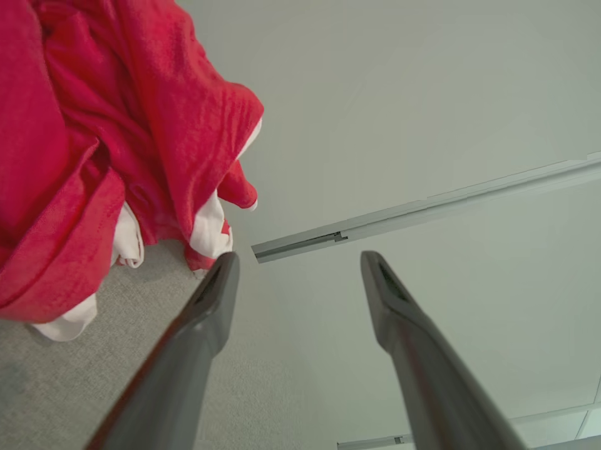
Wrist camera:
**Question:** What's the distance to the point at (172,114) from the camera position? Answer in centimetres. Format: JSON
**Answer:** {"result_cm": 14.8}

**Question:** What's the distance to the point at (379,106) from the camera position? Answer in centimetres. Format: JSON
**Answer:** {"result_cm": 59.7}

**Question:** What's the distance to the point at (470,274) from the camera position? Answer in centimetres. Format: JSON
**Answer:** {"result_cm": 77.0}

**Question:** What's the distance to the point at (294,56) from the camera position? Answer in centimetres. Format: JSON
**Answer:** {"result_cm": 56.4}

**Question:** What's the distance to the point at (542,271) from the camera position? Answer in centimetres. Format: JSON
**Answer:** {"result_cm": 72.7}

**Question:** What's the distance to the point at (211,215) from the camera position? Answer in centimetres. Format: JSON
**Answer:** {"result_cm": 18.1}

